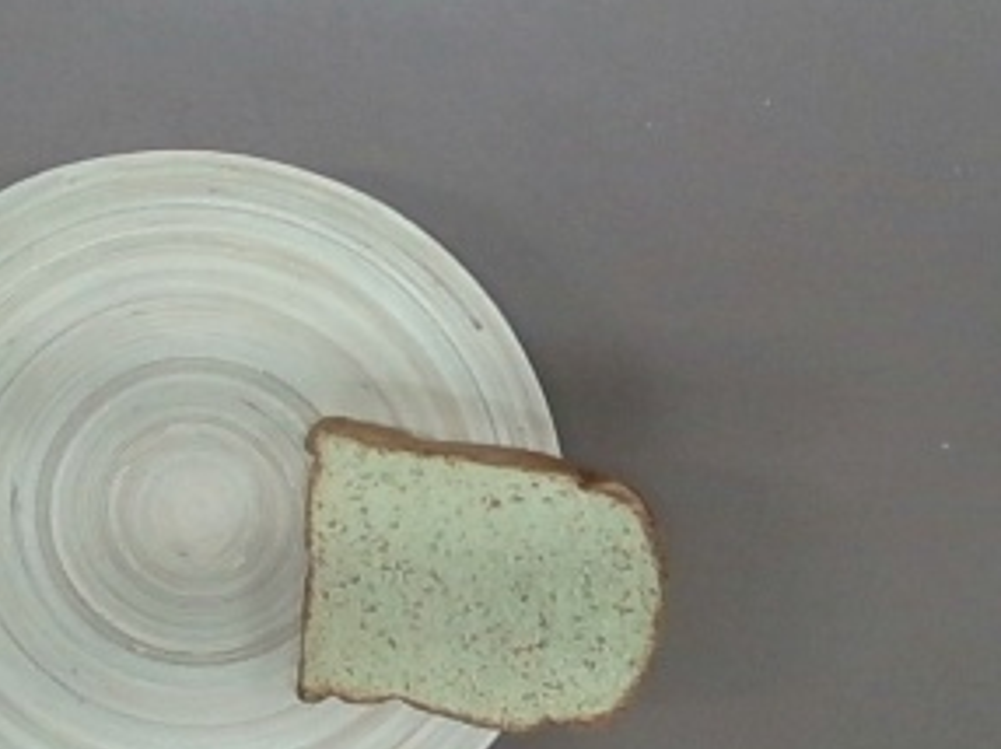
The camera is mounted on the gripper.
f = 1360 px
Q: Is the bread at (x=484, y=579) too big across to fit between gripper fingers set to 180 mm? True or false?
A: False
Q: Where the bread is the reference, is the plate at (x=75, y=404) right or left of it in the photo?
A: Left
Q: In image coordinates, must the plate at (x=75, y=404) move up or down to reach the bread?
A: Down
